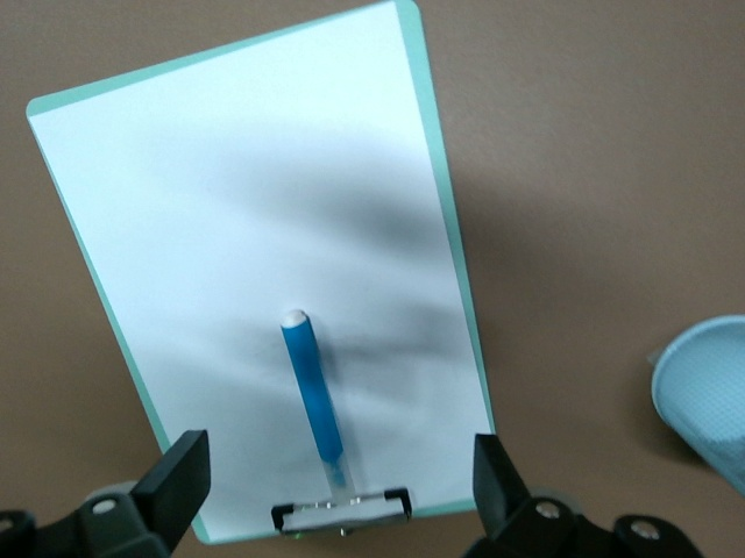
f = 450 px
Query: Would a small leftward step of the gripper, as seen by the wrist camera, shrink its side-to-side gap to the white notepad?
(A) no (B) yes
Result: B
Query: To drag the white notepad toward the centre of the photo, which way should it be pulled, left or right?
(A) left (B) right
Result: B
